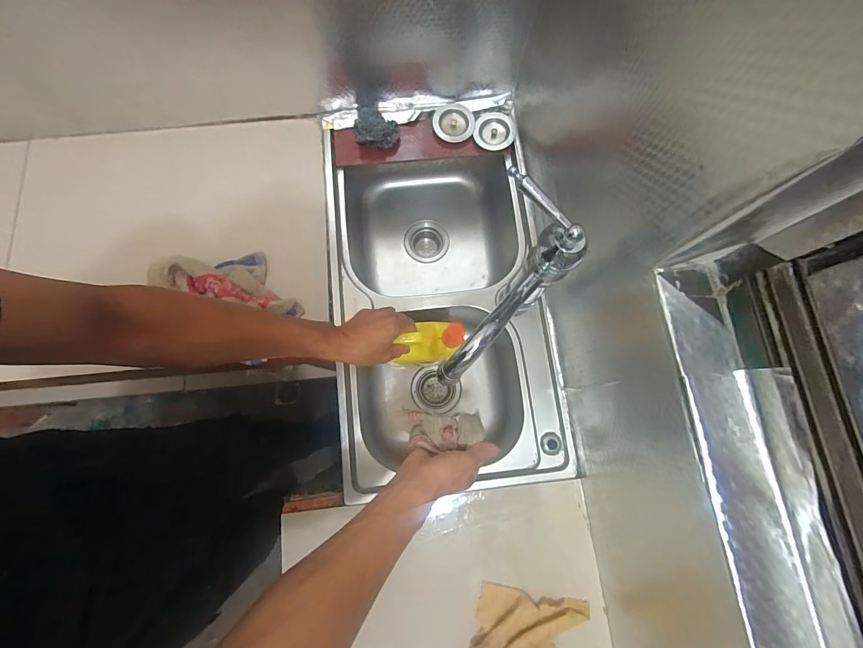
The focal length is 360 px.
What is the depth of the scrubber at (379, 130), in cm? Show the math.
Endpoints: (353, 128), (399, 128)
True size ≈ 9.4 cm
Apparent size = 399 - 353 = 46 px
Distance from the camera = focal length × true size / apparent size = 360 × 9.4 / 46 = 73.6 cm
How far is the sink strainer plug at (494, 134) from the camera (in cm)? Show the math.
Endpoints: (472, 133), (515, 133)
True size ≈ 9.0 cm
Apparent size = 515 - 472 = 43 px
Distance from the camera = focal length × true size / apparent size = 360 × 9.0 / 43 = 75.3 cm
